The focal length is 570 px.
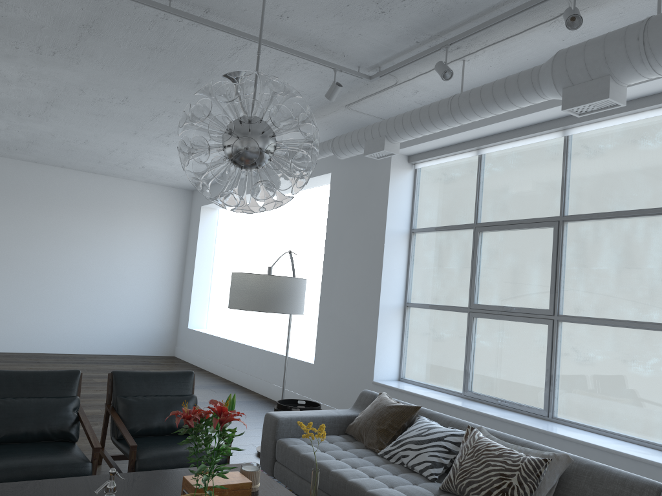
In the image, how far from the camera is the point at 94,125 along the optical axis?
23.2ft

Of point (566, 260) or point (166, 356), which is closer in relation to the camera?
point (166, 356)

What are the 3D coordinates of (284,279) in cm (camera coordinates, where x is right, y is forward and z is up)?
(-25, 310, -17)

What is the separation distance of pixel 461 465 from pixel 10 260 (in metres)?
8.99

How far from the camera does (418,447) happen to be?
3.41m

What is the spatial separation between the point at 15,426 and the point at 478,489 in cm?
283

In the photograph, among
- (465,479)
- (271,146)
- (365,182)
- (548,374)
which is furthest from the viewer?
(365,182)

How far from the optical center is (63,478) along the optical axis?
8.96ft

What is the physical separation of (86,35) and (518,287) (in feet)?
45.3

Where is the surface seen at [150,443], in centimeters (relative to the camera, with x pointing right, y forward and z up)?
(-120, 382, -130)

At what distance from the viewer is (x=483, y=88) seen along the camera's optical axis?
3.93 meters

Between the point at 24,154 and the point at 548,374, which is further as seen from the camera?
the point at 24,154

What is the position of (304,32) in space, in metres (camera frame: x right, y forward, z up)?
(-0.19, 4.06, 1.53)

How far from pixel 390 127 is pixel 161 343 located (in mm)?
7686

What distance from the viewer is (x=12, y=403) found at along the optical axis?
3.70 metres

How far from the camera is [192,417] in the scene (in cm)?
224

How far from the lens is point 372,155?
16.7 feet

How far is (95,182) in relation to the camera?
10.3 m

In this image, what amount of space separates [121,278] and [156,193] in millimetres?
1714

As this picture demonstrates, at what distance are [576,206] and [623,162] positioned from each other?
107 inches

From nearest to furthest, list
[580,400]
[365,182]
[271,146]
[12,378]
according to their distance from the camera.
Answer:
[271,146], [12,378], [365,182], [580,400]

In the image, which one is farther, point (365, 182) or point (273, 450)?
point (365, 182)

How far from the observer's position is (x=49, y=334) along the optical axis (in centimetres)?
987
